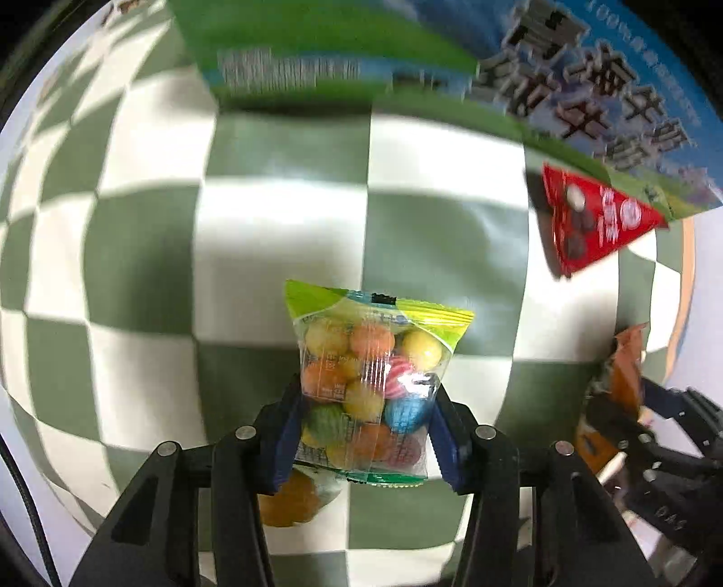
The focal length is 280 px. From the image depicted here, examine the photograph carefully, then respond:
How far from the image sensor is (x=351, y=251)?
131mm

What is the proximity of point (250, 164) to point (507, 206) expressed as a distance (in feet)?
0.469

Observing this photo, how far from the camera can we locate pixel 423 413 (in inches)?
3.59

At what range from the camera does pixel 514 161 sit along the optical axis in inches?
5.41

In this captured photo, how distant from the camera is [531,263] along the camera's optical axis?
0.143m

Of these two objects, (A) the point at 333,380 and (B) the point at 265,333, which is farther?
(B) the point at 265,333

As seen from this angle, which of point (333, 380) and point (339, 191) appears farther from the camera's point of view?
point (339, 191)

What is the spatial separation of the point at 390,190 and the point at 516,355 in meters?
0.114

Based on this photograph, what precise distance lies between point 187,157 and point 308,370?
0.451 ft

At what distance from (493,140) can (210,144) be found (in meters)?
0.166

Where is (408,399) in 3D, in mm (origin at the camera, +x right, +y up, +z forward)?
(13, -31, 91)

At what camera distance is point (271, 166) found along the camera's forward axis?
0.126m

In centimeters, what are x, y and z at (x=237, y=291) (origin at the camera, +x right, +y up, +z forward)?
(-6.5, 0.8, 12.7)

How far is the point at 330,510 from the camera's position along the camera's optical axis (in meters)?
0.140

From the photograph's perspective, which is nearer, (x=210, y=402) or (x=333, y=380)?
(x=333, y=380)

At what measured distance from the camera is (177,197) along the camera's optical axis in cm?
11.9

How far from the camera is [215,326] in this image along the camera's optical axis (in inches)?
4.97

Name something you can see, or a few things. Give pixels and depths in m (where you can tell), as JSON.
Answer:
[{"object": "small wrapped orange sweet", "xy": [289, 501]}, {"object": "red triangular snack packet", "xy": [592, 225], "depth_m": 0.128}]
